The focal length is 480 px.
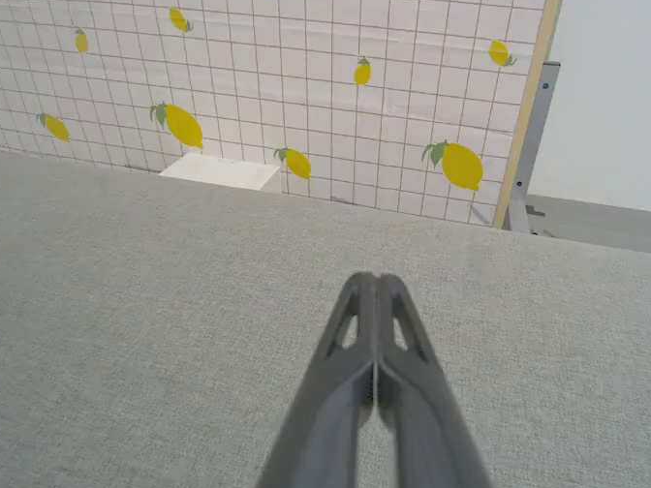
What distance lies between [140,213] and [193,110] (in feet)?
2.129

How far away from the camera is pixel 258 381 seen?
28.0 cm

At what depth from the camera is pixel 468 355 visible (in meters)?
0.292

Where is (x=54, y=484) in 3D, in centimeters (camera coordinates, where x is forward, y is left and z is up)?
(23.4, 12.8, -11.4)

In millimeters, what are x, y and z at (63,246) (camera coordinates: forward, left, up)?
(392, 206, -2)

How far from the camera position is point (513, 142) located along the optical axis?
853 mm

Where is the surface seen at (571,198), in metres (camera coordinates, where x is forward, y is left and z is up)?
(1.067, -0.569, 0.104)

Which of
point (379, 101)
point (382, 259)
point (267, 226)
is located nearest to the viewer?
point (382, 259)

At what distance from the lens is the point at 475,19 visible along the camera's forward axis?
0.768 m

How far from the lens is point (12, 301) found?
1.105 ft

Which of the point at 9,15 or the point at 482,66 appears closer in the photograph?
the point at 482,66

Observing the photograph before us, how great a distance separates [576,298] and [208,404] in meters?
0.265

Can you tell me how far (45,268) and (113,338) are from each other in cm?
10.4

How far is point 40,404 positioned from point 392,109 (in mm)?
766

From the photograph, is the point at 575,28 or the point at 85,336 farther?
the point at 575,28

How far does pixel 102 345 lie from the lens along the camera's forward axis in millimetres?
302

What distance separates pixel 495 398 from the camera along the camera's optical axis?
0.876 feet

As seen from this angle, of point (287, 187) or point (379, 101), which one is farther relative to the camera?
point (287, 187)

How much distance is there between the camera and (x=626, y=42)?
2.843 feet

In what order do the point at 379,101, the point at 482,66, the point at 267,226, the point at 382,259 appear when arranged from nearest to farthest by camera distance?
the point at 382,259 → the point at 267,226 → the point at 482,66 → the point at 379,101

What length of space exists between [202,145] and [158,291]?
0.777 m

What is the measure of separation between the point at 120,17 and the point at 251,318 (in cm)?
87.9

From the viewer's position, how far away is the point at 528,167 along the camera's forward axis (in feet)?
3.388
